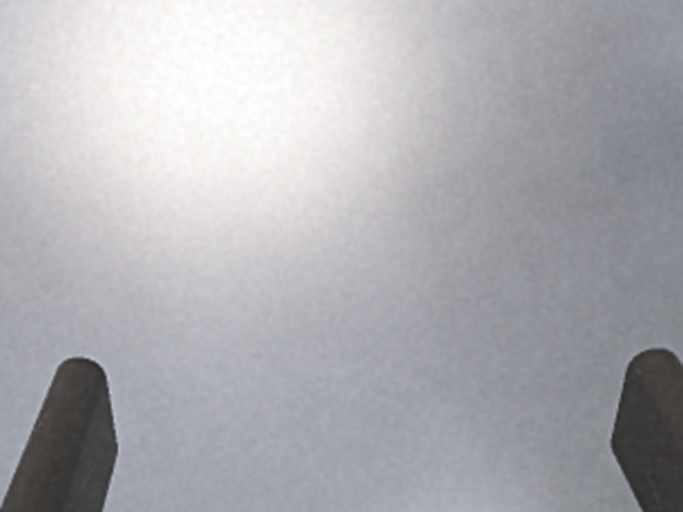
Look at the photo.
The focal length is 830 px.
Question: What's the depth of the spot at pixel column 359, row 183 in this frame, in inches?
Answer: 12.6

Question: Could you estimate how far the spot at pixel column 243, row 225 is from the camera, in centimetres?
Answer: 33.5

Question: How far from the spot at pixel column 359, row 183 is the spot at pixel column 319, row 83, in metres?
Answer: 0.041

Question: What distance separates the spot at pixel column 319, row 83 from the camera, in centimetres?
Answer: 31.2

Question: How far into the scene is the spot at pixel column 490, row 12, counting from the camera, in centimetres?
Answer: 29.4

